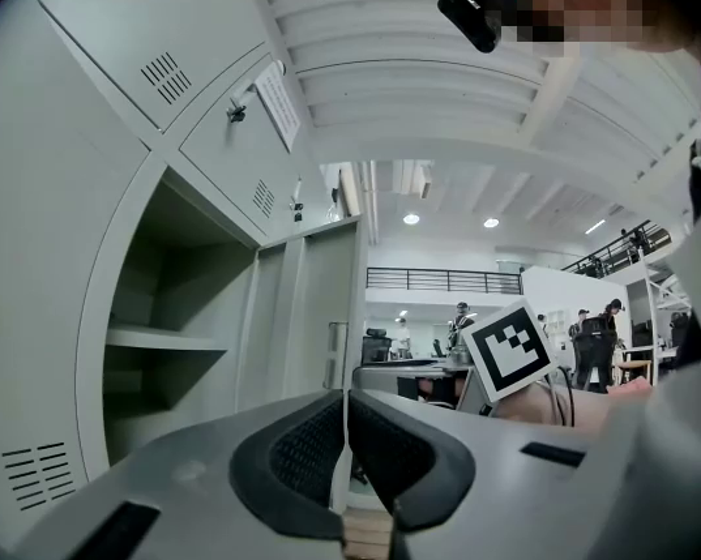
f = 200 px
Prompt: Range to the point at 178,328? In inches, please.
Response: 15.6 in

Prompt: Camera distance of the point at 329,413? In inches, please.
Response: 3.4 in

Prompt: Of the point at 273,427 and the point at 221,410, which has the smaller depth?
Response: The point at 273,427

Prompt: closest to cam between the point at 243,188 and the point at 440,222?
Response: The point at 243,188

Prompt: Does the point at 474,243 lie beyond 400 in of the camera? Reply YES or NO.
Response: NO

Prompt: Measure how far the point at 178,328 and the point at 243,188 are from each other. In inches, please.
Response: 15.3 in

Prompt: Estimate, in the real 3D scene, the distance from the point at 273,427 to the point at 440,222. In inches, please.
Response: 264.6 in

